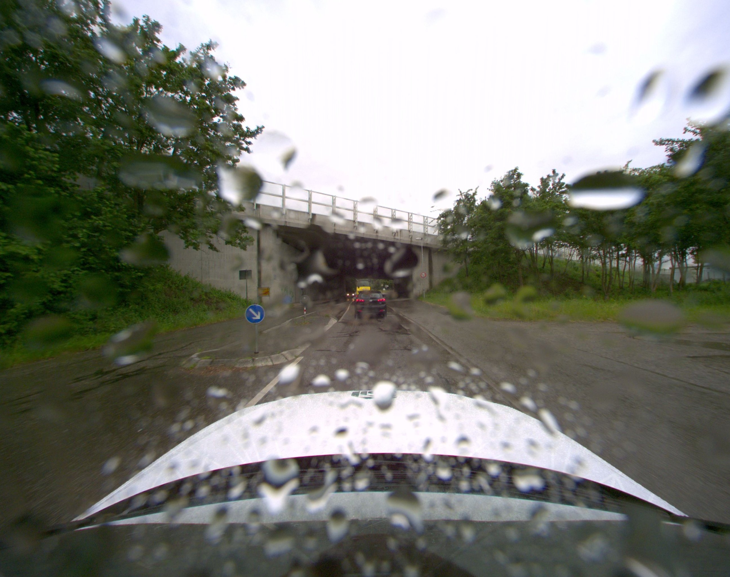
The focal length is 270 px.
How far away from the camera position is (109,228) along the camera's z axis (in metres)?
8.92

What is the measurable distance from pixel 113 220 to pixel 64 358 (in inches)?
184

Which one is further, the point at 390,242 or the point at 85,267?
the point at 390,242

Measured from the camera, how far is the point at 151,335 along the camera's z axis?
9.62m

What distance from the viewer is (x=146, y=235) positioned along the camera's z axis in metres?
10.8

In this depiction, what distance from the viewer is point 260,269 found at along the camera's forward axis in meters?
24.7

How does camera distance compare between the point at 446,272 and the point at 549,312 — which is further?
the point at 446,272

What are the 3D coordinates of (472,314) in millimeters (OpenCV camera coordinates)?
(5080, 1366, 13527)

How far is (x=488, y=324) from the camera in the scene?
10333mm

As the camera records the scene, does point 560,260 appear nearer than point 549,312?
No

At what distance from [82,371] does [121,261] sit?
3.61 metres

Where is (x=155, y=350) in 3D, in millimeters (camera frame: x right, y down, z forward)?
(-5658, 1668, 7205)

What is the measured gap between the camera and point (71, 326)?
320 inches

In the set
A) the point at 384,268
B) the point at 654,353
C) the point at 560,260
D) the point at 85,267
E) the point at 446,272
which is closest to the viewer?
the point at 654,353

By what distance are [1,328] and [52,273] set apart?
1.89 meters

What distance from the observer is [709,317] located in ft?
33.2

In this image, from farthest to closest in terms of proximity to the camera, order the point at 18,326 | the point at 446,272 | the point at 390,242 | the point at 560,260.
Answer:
the point at 560,260, the point at 446,272, the point at 390,242, the point at 18,326

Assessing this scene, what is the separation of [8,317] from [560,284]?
38896 mm

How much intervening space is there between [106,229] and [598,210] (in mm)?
24890

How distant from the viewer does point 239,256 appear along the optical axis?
78.5ft

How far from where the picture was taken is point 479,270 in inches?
1351

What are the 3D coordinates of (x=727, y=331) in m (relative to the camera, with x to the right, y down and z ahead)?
(10.15, 1.24, 7.76)

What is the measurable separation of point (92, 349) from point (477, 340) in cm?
1071
